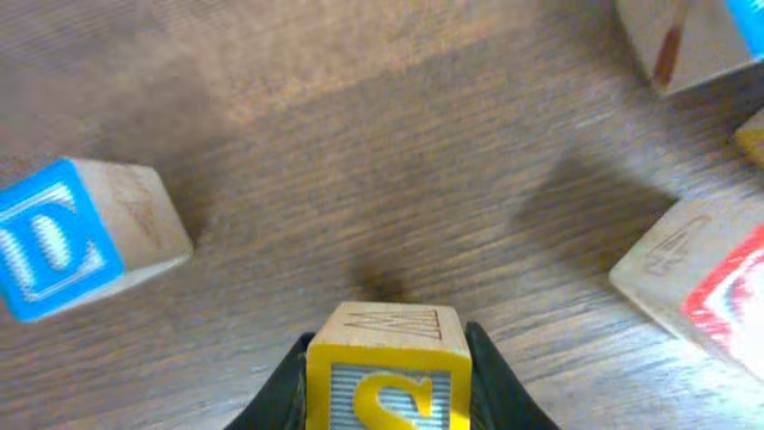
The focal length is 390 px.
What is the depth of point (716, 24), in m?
0.082
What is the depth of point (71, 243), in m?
0.094
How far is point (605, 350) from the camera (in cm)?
11.6
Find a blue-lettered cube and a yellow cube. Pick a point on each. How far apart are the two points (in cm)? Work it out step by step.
Blue-lettered cube: at (93, 234), depth: about 9.4 cm
Yellow cube: at (388, 350), depth: about 7.6 cm
Difference in the image plane: about 7.5 cm
Depth difference = 9.4 - 7.6 = 1.8 cm
Straight-line distance = sqrt(difference in the image plane^2 + depth difference^2) = sqrt(7.5^2 + 1.8^2) = 7.7 cm
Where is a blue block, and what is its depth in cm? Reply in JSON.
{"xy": [60, 256], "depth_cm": 9.5}
